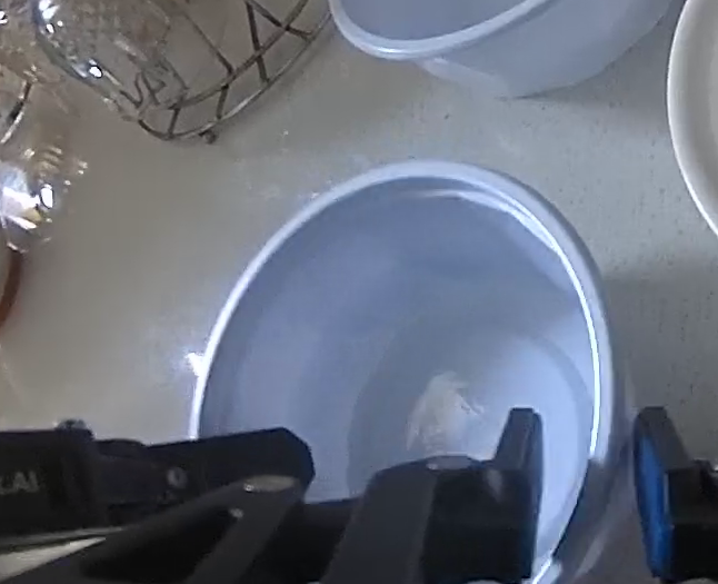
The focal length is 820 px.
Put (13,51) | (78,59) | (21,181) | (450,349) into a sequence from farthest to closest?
(21,181), (13,51), (78,59), (450,349)

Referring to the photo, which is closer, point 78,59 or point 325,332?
point 325,332

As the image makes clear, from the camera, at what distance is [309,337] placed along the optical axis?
203 millimetres

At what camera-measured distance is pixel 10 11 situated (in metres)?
0.337

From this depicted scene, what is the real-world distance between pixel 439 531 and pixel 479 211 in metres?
0.095

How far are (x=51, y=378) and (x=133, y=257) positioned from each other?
0.261 ft

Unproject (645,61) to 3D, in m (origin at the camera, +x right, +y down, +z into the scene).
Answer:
(0.080, -0.066, 0.218)

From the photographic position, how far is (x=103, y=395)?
0.347 metres

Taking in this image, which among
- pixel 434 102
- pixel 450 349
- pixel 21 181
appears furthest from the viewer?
pixel 21 181

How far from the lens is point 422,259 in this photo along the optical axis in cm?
19.1

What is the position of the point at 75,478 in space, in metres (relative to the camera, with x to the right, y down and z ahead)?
(-0.058, 0.037, 0.155)

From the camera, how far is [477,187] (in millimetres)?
163

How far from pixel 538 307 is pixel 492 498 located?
9.1 centimetres

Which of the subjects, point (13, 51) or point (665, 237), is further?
point (13, 51)

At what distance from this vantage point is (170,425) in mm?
307

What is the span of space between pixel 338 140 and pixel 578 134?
99mm

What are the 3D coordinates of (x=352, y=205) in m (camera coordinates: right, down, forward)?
(-0.002, -0.019, 0.186)

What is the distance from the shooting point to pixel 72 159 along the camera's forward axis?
45.5 cm

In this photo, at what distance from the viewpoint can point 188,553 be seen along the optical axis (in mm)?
86

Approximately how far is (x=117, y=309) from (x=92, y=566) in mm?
295

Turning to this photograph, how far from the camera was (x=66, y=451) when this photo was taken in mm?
155

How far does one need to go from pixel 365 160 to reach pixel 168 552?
211 mm
